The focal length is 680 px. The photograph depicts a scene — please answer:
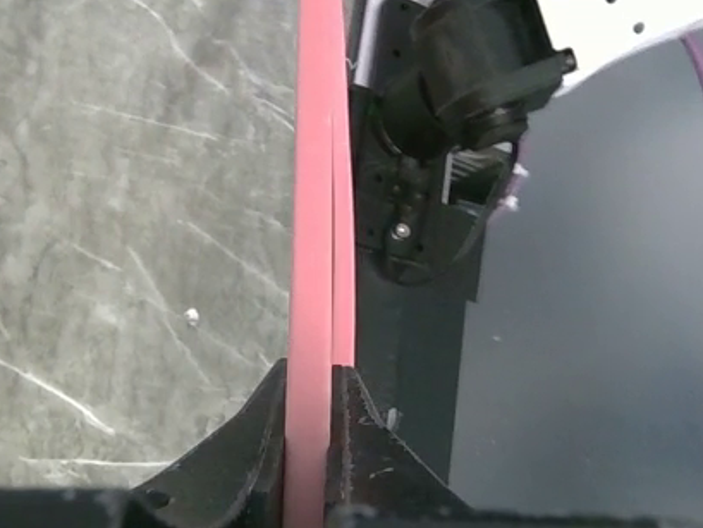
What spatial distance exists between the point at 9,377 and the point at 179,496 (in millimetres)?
330

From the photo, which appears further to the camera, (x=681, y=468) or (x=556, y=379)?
(x=681, y=468)

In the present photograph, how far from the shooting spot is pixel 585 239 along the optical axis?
1.868 feet

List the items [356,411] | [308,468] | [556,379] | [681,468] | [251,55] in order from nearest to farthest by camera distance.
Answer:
[308,468]
[356,411]
[251,55]
[556,379]
[681,468]

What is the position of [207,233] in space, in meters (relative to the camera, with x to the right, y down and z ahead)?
(-0.091, -0.019, 0.424)

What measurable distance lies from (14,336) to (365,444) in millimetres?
327

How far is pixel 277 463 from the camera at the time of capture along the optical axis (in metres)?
0.088

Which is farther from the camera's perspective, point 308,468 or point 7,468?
point 7,468

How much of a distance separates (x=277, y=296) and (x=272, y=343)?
3.0 centimetres

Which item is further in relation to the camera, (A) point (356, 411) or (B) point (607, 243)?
(B) point (607, 243)

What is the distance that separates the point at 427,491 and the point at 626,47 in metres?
0.349

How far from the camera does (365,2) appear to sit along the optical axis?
51.4 centimetres

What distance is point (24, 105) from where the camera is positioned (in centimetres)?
39.0

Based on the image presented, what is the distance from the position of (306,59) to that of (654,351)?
536 mm

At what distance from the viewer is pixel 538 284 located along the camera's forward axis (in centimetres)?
53.6

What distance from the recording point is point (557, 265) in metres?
0.549

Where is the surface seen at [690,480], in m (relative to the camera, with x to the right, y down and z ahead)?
(0.295, 0.188, 0.574)

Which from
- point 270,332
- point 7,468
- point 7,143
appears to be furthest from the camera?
point 270,332

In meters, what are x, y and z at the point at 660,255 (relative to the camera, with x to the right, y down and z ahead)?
(0.281, -0.008, 0.611)

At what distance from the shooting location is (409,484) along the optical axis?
0.081 meters

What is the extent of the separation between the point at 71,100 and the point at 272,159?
0.128 meters

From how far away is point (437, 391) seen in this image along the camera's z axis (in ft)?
1.546

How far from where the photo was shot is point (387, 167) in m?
0.478
